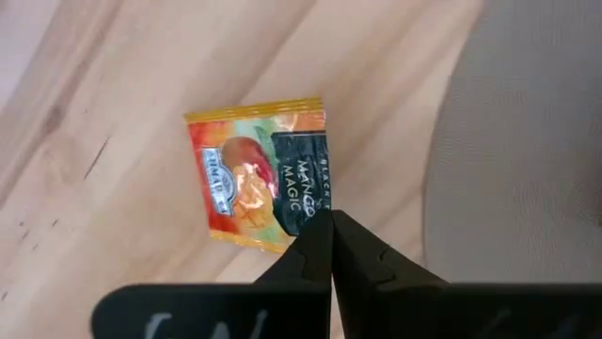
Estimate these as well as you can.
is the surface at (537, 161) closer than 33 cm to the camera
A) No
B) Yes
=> B)
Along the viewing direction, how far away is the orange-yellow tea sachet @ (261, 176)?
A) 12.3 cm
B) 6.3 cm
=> A)
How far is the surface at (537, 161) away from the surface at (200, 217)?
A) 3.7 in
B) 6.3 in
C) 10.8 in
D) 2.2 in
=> B)
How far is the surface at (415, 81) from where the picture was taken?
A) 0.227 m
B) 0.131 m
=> B)
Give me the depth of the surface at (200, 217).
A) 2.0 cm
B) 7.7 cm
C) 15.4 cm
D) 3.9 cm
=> C)
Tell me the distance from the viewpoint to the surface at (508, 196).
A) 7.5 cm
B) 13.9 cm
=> B)
